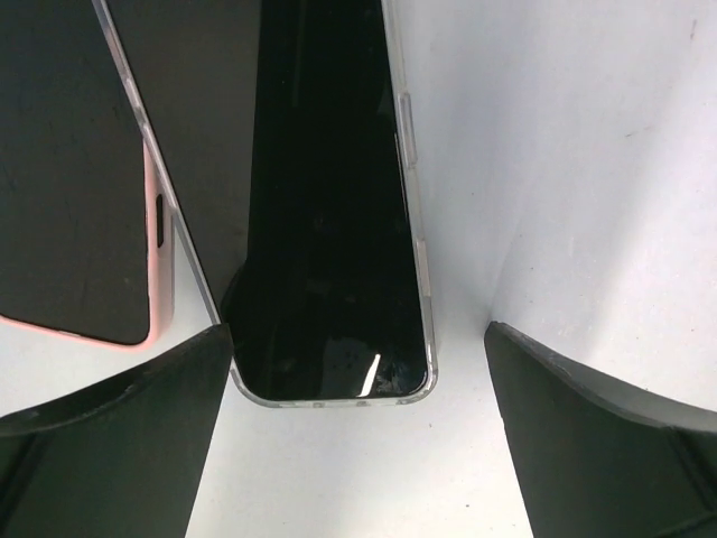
How far away does the smooth pink case @ (160, 303) sit from the point where this was shot?
Answer: 0.16 meters
How far off is the spot at (511, 26) from whoever took this picture?
Answer: 0.12 meters
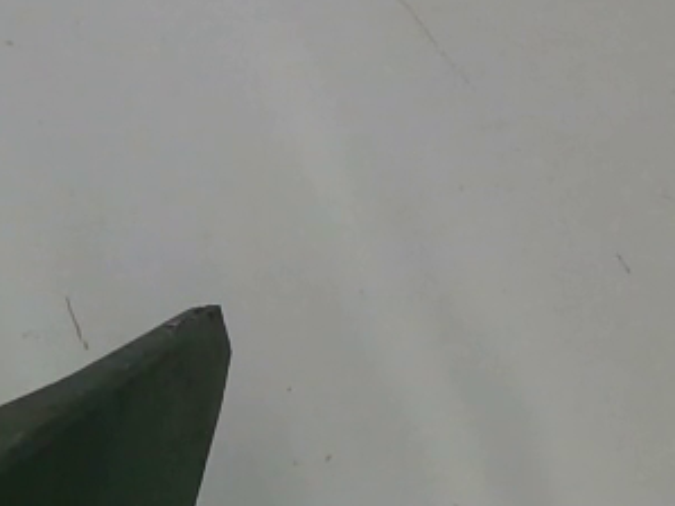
How far away does the spot at (177, 448) sit from the point where this was shot?
Answer: 0.13 meters
How far off is the spot at (181, 489) from whoever took this picture?
Answer: 0.14 meters
